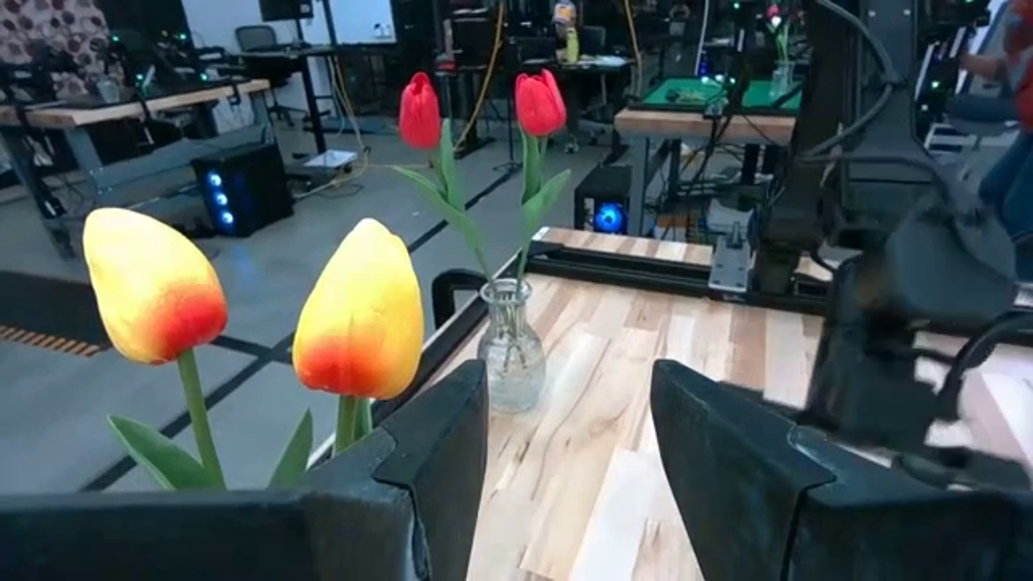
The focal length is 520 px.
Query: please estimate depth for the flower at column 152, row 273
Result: roughly 14.1 cm
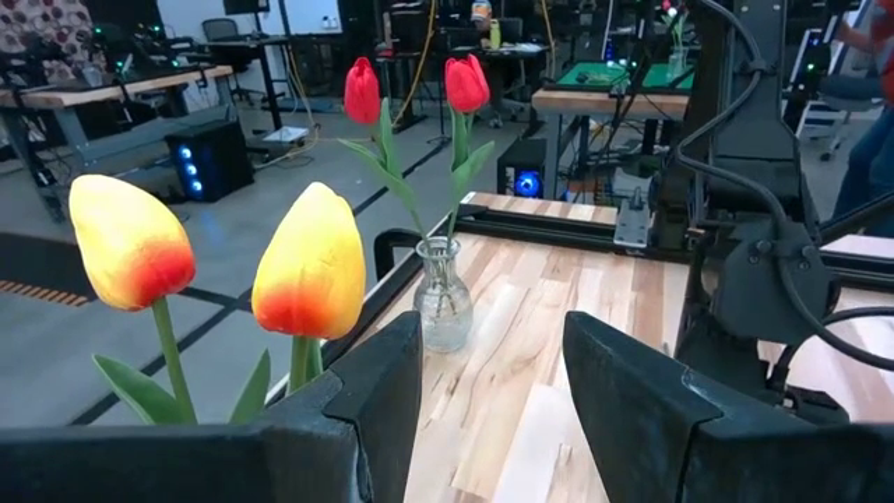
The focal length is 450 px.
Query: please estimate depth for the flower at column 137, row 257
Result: roughly 14.0 cm
